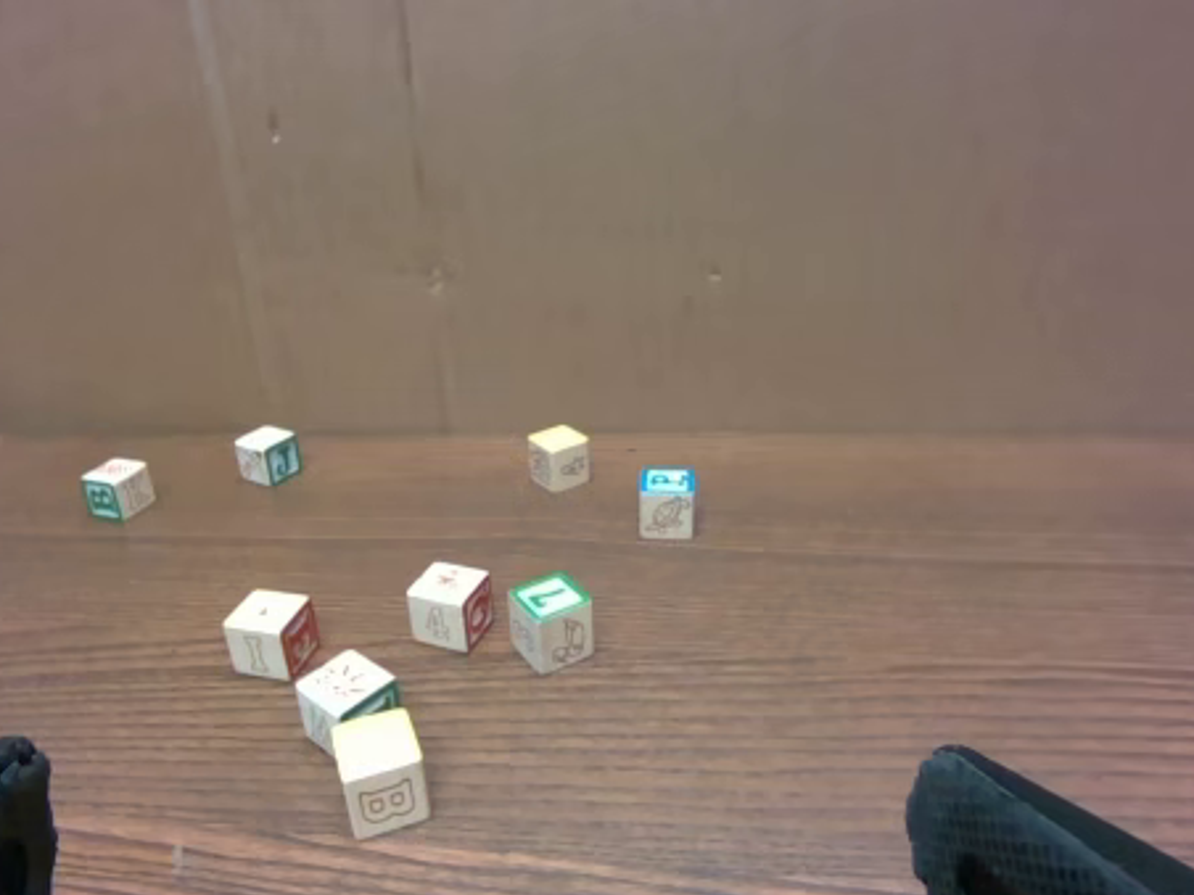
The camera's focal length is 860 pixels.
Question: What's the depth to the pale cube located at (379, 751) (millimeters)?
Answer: about 313 mm

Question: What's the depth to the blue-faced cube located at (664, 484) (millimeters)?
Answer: about 482 mm

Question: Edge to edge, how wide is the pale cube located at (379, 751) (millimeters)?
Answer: about 29 mm

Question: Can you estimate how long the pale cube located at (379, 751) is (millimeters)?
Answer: about 41 mm

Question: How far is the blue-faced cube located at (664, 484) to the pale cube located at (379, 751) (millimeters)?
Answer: about 237 mm

